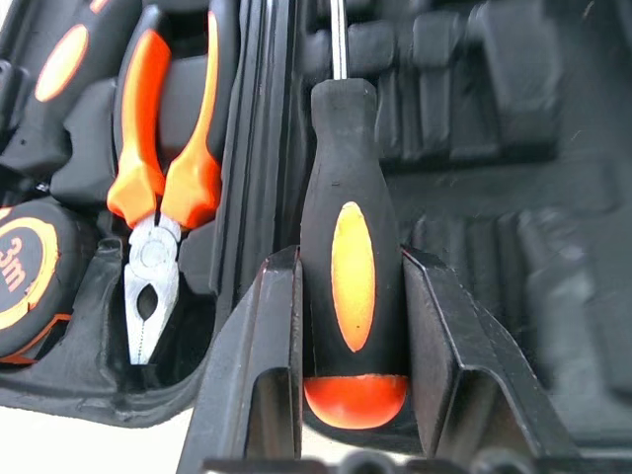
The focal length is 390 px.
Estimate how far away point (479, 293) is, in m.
0.107
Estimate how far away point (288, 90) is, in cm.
13.8
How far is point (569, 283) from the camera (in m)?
0.098
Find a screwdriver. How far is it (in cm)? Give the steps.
Position in the image: (350, 262)
Edges: (302, 215), (394, 213)
Size in pixels = sqrt((394 - 302)^2 + (215 - 213)^2) = 92 px
Real size: about 2.0 cm
Depth = focal length * real size / size in pixels = 390 * 2.0 / 92 = 8.5 cm
